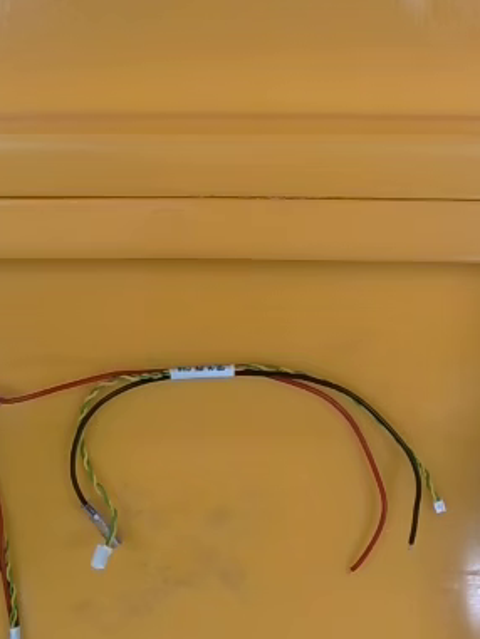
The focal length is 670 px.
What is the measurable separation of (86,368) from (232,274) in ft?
0.213

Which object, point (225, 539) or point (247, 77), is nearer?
point (247, 77)

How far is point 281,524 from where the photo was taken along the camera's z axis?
264 mm

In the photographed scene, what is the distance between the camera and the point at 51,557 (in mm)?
268

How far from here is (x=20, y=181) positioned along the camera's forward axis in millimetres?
163

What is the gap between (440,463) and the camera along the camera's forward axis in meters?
0.257

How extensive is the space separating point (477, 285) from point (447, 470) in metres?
0.073

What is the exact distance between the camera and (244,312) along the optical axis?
9.41 inches

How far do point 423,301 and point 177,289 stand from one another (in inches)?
3.45

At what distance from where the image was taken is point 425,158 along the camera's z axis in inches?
6.36

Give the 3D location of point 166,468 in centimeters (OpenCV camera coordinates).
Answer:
(-2.9, 5.9, 25.7)

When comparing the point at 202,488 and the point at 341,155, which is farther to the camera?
the point at 202,488

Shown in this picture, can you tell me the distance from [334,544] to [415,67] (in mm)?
180

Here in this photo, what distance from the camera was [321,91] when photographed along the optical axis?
0.219 m

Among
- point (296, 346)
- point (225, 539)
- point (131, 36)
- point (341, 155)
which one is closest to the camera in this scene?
point (341, 155)

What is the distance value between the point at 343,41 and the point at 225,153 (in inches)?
3.19

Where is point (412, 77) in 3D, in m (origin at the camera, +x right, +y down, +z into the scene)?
(0.055, -0.078, 0.218)

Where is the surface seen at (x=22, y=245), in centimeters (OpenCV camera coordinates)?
(-5.5, -1.9, 16.7)

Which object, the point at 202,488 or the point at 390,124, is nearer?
the point at 390,124

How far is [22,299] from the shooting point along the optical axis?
237 millimetres

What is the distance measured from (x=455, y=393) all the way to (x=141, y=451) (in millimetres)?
121

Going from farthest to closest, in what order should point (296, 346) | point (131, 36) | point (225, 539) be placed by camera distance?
point (225, 539)
point (296, 346)
point (131, 36)

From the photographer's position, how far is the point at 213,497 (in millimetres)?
260
